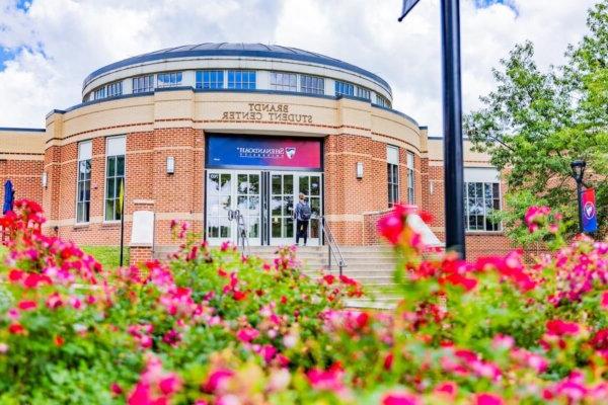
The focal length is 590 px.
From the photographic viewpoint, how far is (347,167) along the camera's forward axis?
2080 cm

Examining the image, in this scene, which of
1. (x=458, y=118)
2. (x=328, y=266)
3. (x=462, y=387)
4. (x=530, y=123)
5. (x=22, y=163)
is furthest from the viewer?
(x=22, y=163)

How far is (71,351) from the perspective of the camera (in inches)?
120

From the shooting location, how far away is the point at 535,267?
4691 mm

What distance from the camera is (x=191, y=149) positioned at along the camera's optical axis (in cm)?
1997

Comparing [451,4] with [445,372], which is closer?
[445,372]

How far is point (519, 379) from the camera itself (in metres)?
2.70

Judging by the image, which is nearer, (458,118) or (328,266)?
(458,118)

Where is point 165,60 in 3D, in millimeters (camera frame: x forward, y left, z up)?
(27109, 6365, 6552)

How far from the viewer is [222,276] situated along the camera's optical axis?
171 inches

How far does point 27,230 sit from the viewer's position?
208 inches

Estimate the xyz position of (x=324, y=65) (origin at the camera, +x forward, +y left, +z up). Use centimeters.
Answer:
(2827, -100, 659)

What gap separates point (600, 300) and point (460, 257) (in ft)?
2.90

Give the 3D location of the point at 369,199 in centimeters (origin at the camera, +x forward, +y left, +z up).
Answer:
(2117, -235, 9)

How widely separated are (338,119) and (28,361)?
61.1 ft

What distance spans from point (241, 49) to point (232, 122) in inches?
431

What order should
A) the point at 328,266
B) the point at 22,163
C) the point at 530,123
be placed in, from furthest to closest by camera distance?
1. the point at 22,163
2. the point at 530,123
3. the point at 328,266

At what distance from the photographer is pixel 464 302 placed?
274 centimetres

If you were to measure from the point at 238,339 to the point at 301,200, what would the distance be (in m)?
15.0

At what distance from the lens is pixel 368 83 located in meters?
30.1

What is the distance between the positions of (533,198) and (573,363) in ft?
57.8

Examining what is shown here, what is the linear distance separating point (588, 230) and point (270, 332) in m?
11.4

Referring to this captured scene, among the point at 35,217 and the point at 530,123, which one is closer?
the point at 35,217
